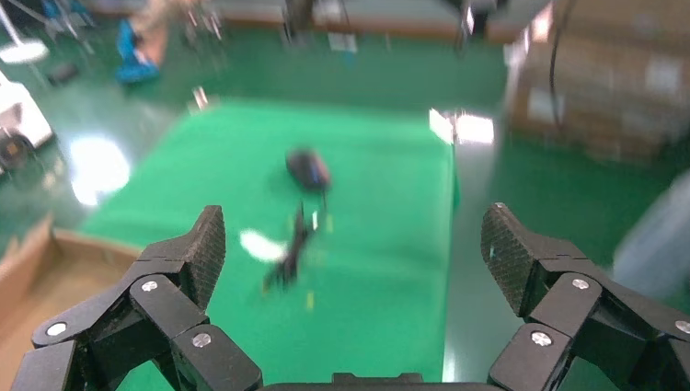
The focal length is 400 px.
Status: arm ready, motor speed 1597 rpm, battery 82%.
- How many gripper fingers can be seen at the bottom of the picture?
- Two.
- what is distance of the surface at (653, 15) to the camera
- Roughly 147.0 cm from the viewpoint.
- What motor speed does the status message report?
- The reported motor speed is 1597 rpm.
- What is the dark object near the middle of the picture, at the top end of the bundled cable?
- It is a computer mouse.
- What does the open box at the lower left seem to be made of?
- Cardboard.
